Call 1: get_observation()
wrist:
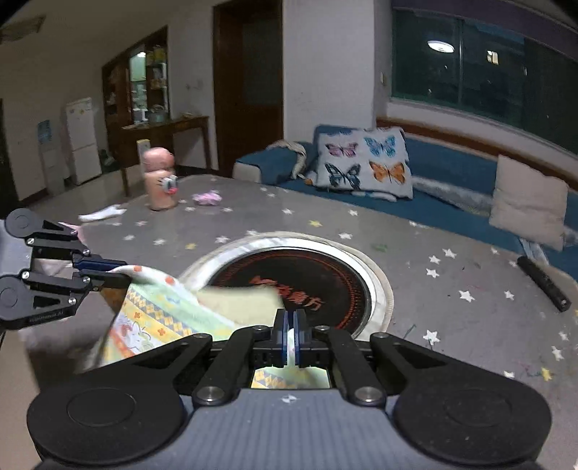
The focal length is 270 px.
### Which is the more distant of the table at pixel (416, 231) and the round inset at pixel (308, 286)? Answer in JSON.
{"estimate": "table"}

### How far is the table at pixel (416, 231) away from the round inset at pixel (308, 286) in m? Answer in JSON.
{"estimate_m": 0.29}

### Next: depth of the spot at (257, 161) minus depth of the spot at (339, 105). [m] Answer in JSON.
{"estimate_m": -0.31}

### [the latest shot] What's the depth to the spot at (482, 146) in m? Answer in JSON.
{"estimate_m": 1.53}

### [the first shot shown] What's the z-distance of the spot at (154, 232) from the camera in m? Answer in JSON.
{"estimate_m": 0.52}

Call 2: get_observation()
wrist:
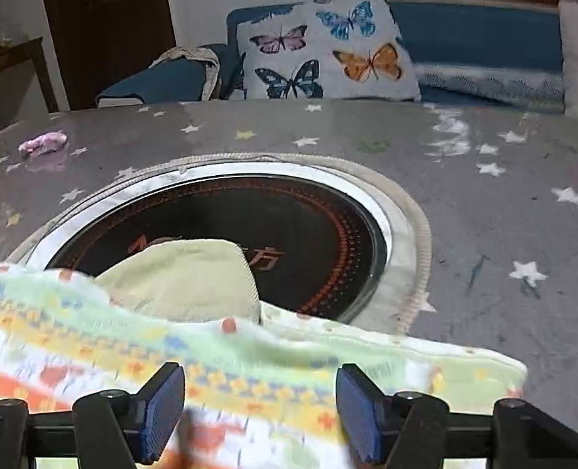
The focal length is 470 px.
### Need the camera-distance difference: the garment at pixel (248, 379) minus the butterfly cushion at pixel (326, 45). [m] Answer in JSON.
{"estimate_m": -1.38}

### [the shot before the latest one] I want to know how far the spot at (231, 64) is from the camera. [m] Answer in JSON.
{"estimate_m": 2.33}

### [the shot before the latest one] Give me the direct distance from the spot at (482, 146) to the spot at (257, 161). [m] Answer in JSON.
{"estimate_m": 1.68}

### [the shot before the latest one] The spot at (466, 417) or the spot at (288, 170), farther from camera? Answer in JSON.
{"estimate": "spot at (288, 170)"}

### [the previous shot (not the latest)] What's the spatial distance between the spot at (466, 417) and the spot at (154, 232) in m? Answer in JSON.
{"estimate_m": 0.58}

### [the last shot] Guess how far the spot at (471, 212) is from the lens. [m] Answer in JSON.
{"estimate_m": 0.31}

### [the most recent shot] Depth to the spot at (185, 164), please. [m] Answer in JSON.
{"estimate_m": 0.44}

